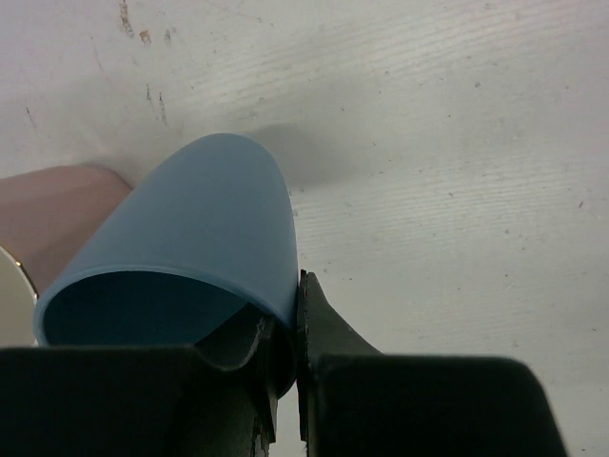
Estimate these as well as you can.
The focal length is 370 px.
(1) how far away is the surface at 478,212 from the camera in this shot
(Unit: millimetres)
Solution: 231 millimetres
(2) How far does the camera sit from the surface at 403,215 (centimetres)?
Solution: 23.6 centimetres
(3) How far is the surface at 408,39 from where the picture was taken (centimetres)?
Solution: 20.0 centimetres
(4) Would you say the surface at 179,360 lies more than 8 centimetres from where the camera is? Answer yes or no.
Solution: No
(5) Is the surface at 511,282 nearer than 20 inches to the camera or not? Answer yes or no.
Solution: Yes
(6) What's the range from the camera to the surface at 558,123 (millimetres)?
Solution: 207 millimetres
